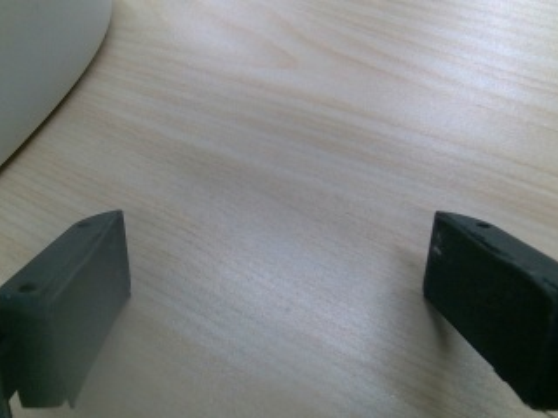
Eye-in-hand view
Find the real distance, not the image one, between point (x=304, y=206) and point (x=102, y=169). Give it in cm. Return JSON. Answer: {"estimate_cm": 7.2}
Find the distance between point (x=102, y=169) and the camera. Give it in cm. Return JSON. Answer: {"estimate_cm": 12.9}
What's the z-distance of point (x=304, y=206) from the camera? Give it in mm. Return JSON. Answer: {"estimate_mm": 127}
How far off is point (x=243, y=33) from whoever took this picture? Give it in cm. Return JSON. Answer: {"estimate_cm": 16.3}
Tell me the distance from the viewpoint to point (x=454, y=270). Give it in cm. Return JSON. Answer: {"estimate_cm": 8.7}
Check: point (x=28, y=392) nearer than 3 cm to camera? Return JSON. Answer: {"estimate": false}
